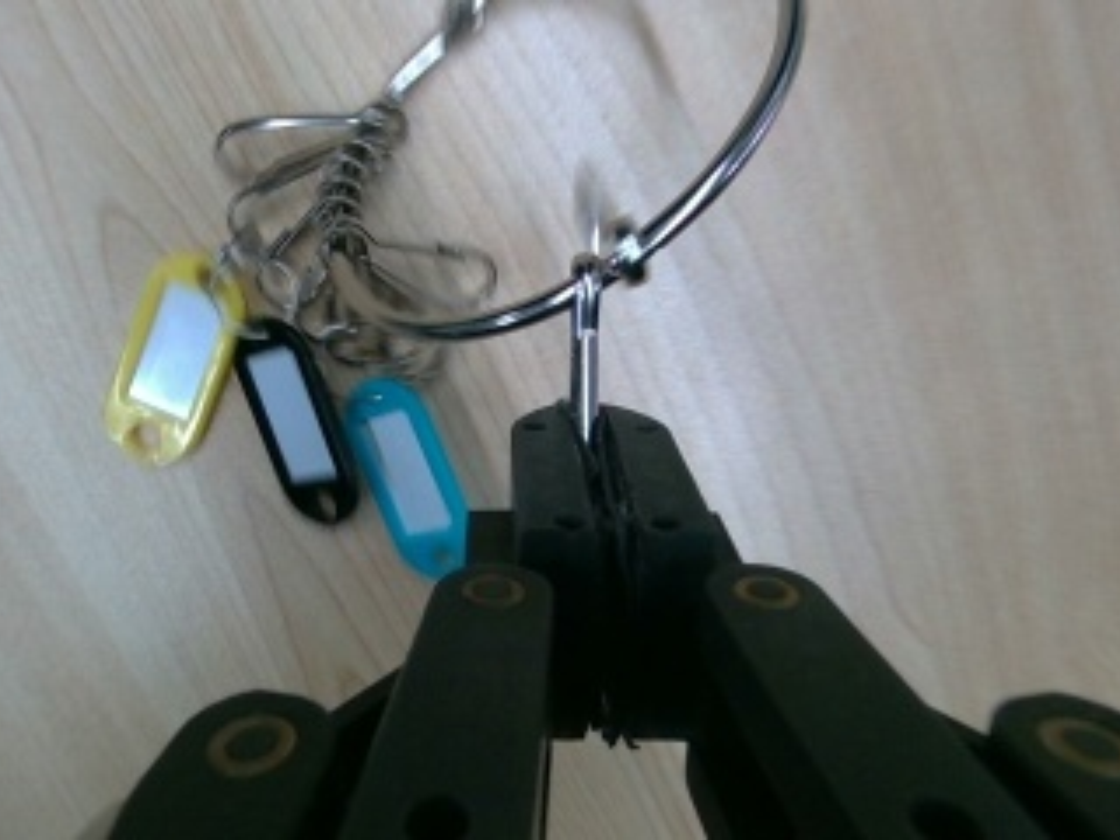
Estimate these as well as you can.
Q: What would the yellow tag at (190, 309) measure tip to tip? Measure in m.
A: 0.047 m
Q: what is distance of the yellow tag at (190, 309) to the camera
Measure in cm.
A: 16.1 cm
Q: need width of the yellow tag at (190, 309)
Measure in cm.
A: 2.2 cm
